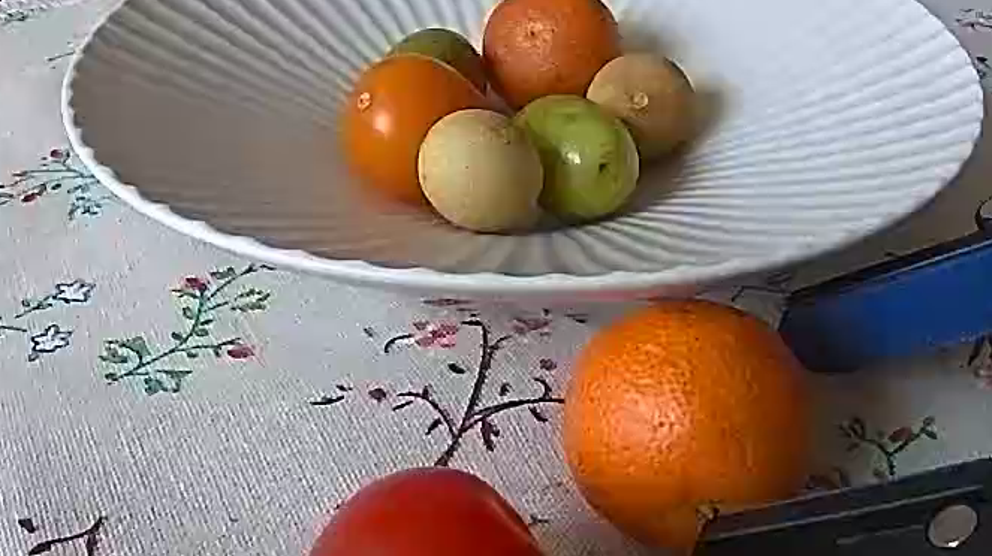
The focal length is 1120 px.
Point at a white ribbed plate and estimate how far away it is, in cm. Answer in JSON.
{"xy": [202, 99], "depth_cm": 25.6}
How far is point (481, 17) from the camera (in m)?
0.308
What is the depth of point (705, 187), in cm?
24.5
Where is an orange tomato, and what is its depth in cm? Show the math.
Pixel: (394, 106)
Edges: (364, 180), (439, 63)
Size in pixels = √((439 − 364)² + (180 − 63)²) = 139 px
True size ≈ 3.1 cm
Depth = focal length × true size ÷ size in pixels = 1120 × 3.1 ÷ 139 = 25.0 cm
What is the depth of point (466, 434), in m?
0.200
